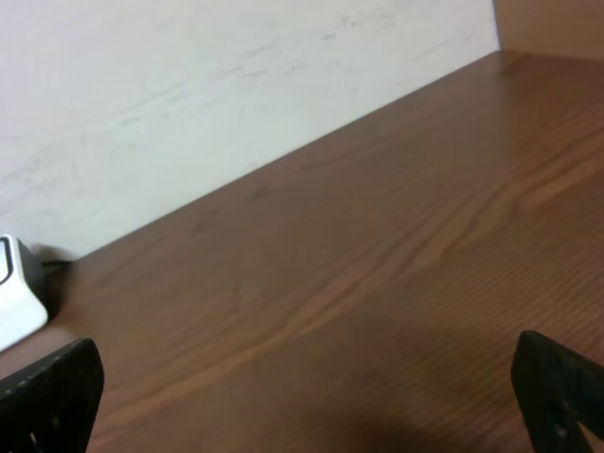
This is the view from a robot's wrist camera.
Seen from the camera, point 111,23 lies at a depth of 481 mm.
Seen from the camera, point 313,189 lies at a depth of 505 mm.
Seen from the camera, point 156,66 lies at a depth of 515 mm.
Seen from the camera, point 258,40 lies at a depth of 540 mm.
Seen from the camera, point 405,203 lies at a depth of 412 mm.
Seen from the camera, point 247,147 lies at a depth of 598 mm.
